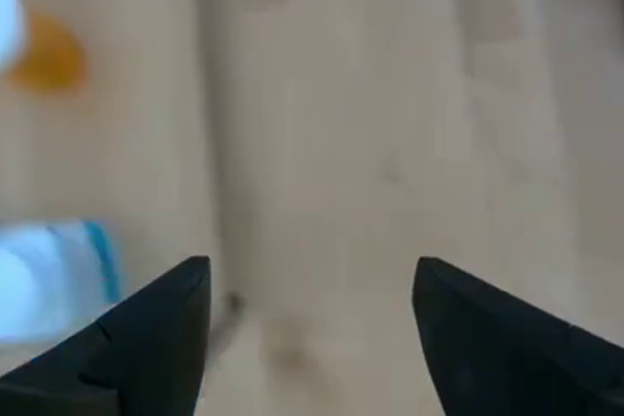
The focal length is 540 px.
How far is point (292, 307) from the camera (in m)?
0.33
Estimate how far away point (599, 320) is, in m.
0.31
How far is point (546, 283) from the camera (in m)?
0.31
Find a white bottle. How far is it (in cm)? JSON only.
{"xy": [30, 288], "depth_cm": 20.9}
